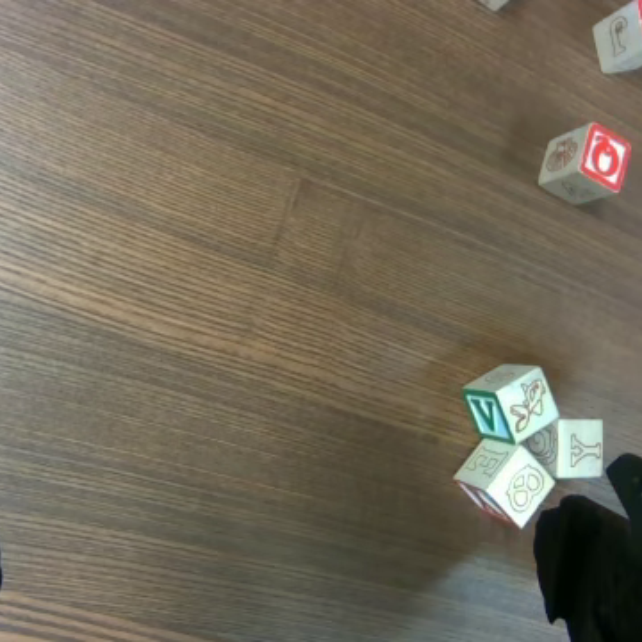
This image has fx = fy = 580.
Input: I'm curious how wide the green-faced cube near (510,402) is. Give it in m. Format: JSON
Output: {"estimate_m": 0.040}
